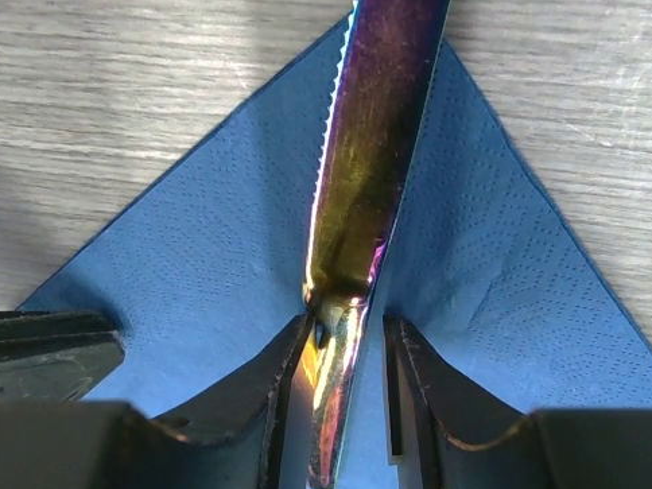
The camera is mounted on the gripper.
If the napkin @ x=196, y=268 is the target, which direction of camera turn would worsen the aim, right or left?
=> Right.
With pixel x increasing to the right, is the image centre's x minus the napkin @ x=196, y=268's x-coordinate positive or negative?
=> Positive.
